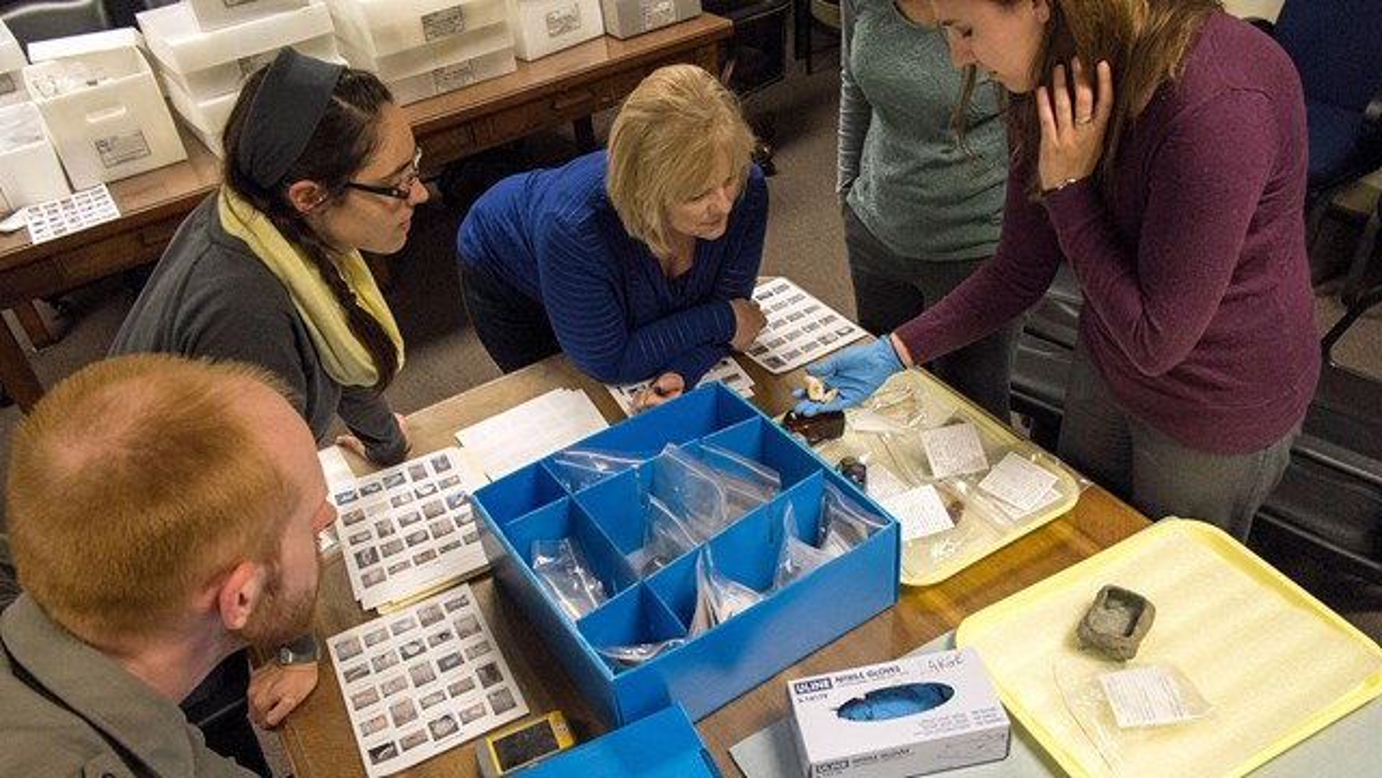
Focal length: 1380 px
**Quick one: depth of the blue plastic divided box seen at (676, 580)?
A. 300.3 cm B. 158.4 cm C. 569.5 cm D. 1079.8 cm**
B.

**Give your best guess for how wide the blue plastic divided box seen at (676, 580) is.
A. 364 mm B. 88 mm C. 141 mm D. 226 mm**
A.

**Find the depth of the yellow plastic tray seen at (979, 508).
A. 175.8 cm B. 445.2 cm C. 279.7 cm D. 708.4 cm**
A.

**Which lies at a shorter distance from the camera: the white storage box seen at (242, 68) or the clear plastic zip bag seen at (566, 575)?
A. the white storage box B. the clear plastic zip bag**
B.

